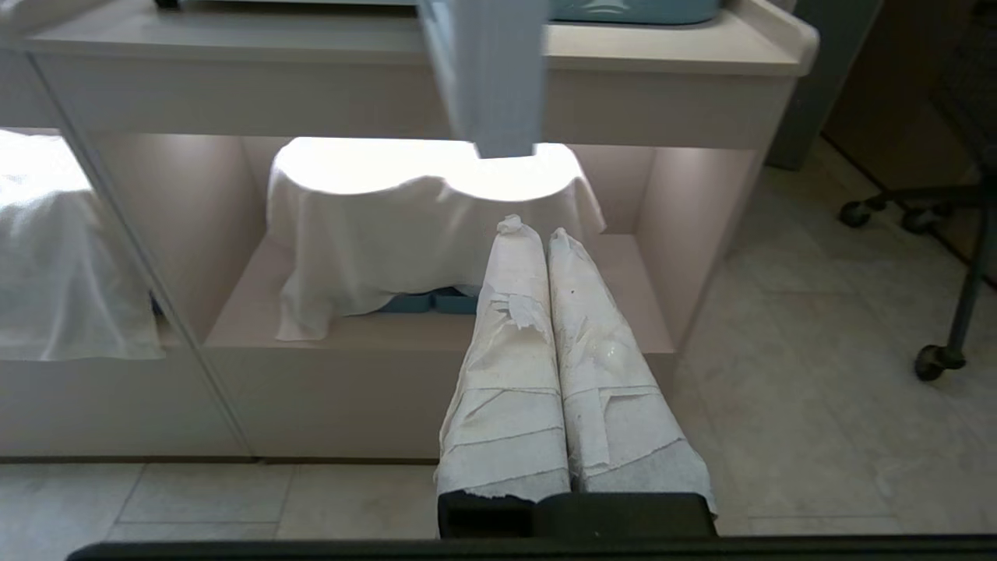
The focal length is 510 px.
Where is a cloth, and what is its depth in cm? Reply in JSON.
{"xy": [385, 207], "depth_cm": 78.9}
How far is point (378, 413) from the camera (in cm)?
98.7
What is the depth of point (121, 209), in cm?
66.5
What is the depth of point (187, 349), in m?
0.85
